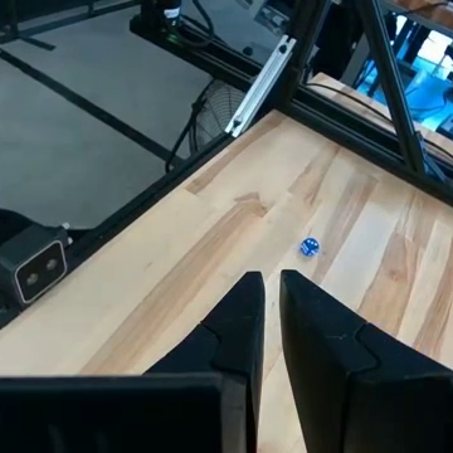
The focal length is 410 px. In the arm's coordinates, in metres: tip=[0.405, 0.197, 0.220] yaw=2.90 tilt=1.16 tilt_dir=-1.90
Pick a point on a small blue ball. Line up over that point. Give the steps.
Small blue ball: pixel (308, 247)
Going straight down, the gripper lands: below the picture
Offset right in the picture ≈ 0.106 m
Offset up in the picture ≈ 0.228 m
Picture right, in the arm's axes = (cos(yaw), sin(yaw)) = (cos(2.90), sin(2.90)) = (-0.971, 0.239)
Picture up, in the arm's axes = (-sin(yaw), cos(yaw)) = (-0.239, -0.971)
Move = offset right · picture right + offset up · picture up = 0.106 · (-0.971, 0.239) + 0.228 · (-0.239, -0.971) = (-0.157, -0.196) m
New position = tip + move = (0.405, 0.197) + (-0.157, -0.196) = (0.248, 0.001) m
Distance to move = √((-0.157)² + (-0.196)²) = 0.251 m
Already lined up (within 0.02 m)? 0.251 ≥ 0.02, so no
